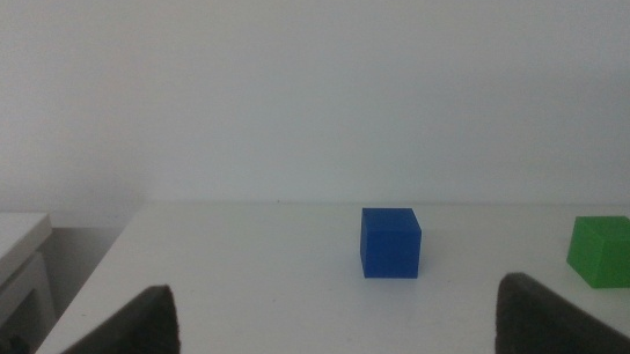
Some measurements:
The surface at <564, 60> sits 589 mm from the camera.
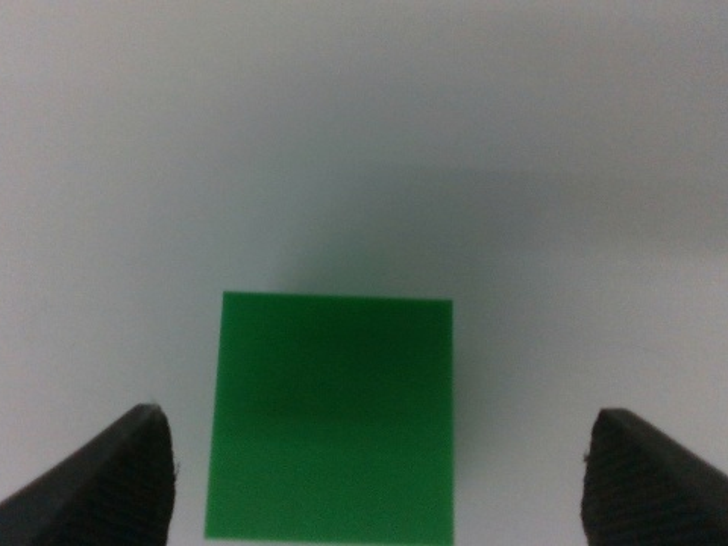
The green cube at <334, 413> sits 141 mm from the camera.
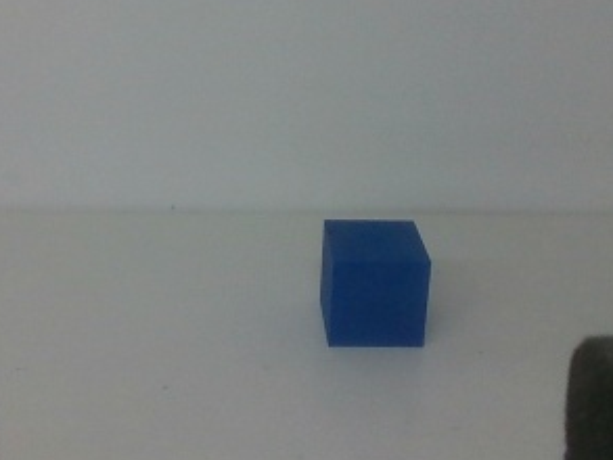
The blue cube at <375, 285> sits 490 mm from the camera.
